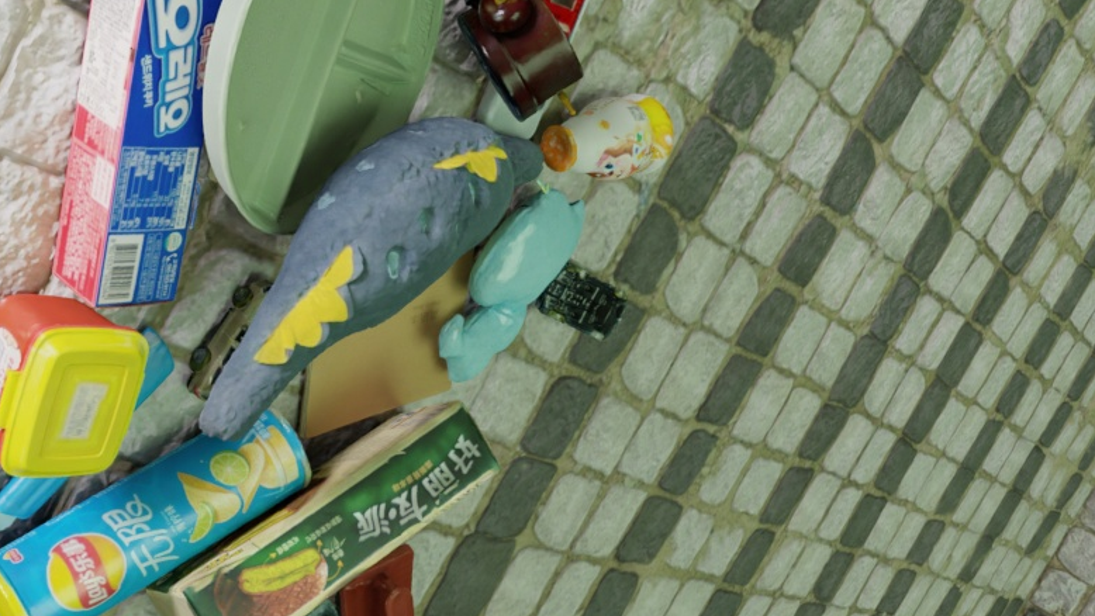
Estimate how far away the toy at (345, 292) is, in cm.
80.8
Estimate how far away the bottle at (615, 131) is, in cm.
97.8
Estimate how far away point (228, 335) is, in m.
0.833
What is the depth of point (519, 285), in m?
0.956
